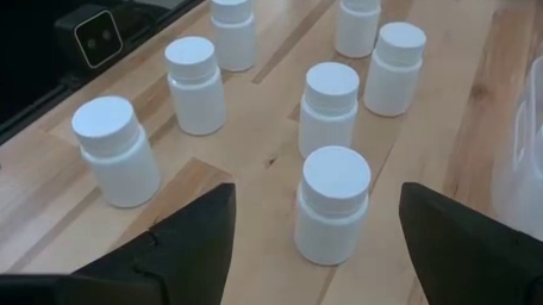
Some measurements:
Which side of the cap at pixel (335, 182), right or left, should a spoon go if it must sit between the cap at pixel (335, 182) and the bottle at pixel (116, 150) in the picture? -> left
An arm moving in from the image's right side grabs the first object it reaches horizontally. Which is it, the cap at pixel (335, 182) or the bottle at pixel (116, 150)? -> the cap
